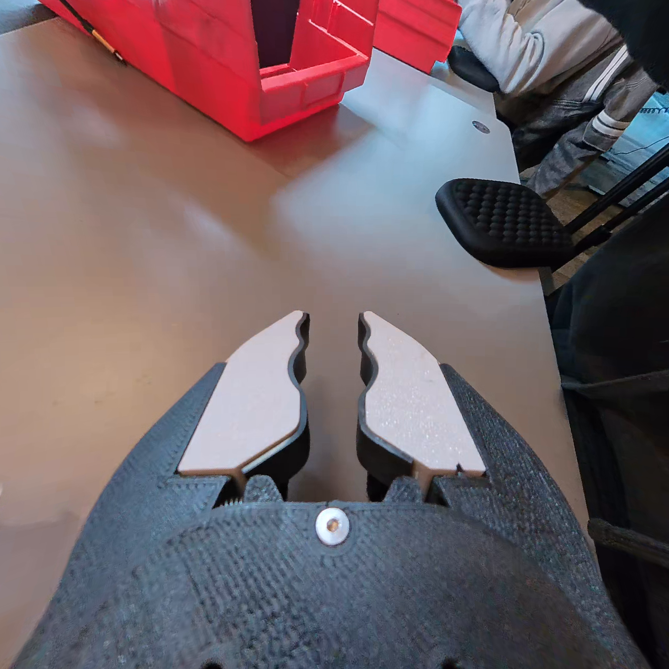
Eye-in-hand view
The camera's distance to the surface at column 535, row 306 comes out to 29 centimetres.
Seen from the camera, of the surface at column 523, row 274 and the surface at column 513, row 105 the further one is the surface at column 513, row 105.
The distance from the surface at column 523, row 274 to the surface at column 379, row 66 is 45 centimetres.
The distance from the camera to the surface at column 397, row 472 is 7 centimetres.
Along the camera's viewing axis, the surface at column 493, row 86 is 68 centimetres out.
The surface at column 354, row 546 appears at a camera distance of 5 centimetres.
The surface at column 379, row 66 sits 48 centimetres from the camera.
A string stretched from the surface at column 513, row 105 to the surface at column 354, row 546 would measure 111 centimetres.
